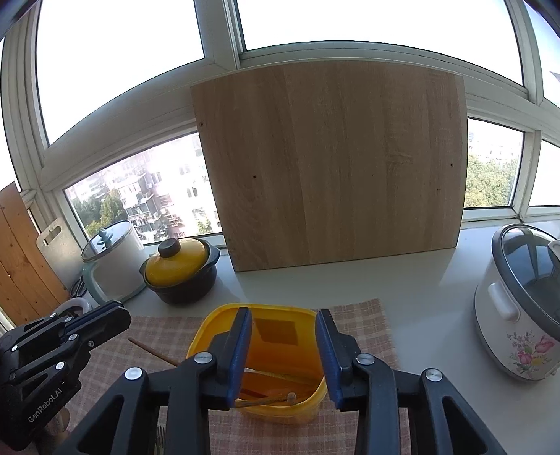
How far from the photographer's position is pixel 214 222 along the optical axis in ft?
2.07

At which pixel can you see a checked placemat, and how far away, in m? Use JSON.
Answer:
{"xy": [355, 319], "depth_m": 0.365}

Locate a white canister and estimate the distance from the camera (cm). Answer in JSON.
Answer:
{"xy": [114, 262], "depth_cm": 44.4}

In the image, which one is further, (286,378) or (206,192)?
(206,192)

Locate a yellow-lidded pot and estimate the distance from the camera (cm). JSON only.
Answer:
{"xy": [179, 269], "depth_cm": 42.4}

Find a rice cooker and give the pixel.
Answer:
(531, 304)

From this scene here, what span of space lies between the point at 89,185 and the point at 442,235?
3.292ft

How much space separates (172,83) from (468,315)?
0.73 m

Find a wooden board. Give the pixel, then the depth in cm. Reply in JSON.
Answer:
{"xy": [336, 166], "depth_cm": 41.7}

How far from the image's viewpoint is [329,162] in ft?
1.36

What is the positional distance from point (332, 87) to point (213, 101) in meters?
0.21

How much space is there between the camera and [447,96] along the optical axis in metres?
0.33

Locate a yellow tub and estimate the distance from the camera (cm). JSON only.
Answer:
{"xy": [217, 319], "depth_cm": 25.0}

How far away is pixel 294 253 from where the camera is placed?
0.50 metres

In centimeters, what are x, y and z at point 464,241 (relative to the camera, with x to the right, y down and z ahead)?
(48.7, 2.2, 48.1)

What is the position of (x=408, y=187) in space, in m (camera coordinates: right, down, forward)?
(0.258, -0.088, 0.421)

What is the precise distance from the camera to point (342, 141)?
39.7 cm

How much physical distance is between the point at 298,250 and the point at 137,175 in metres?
0.48

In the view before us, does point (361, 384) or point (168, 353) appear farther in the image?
point (168, 353)

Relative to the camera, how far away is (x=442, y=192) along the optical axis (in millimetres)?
417

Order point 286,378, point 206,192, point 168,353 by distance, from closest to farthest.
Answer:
point 286,378
point 168,353
point 206,192

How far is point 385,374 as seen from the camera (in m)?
0.06

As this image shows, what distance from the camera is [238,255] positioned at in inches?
19.97
